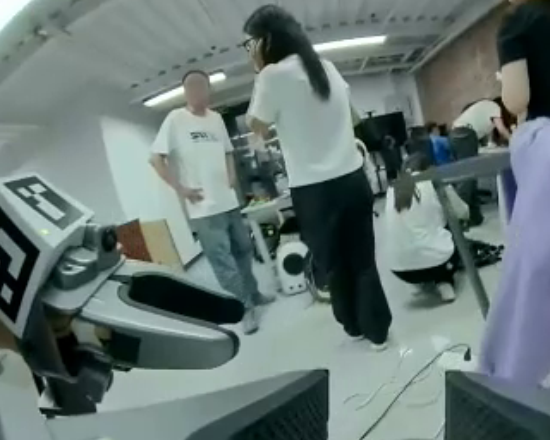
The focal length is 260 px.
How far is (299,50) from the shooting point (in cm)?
91.7

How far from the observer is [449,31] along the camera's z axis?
2796 millimetres

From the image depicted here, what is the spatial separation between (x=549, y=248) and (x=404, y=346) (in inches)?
46.68

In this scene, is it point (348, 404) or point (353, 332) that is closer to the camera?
point (348, 404)

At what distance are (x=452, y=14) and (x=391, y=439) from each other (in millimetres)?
4875

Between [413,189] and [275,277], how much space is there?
137.2cm

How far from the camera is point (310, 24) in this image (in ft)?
10.44

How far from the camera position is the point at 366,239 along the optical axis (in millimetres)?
1080

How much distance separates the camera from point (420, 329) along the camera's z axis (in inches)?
43.38

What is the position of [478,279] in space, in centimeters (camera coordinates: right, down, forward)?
(31.1, 9.2, 31.2)

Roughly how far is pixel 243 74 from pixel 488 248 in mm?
4322

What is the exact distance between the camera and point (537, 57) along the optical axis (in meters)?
0.42

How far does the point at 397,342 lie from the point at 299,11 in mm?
3628

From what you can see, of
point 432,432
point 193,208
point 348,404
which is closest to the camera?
point 432,432

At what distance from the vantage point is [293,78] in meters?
0.92

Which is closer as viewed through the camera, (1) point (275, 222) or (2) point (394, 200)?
(2) point (394, 200)

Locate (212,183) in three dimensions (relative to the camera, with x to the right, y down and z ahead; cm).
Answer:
(-41.0, -23.8, 179.4)

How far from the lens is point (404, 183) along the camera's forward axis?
4.270 feet

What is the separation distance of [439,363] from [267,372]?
2.916 feet

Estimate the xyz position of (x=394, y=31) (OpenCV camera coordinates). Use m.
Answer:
(1.485, -2.839, 3.137)

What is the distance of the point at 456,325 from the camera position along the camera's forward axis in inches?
39.25

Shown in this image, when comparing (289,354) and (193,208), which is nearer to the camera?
(289,354)

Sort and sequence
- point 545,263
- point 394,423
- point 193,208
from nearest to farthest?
1. point 545,263
2. point 394,423
3. point 193,208
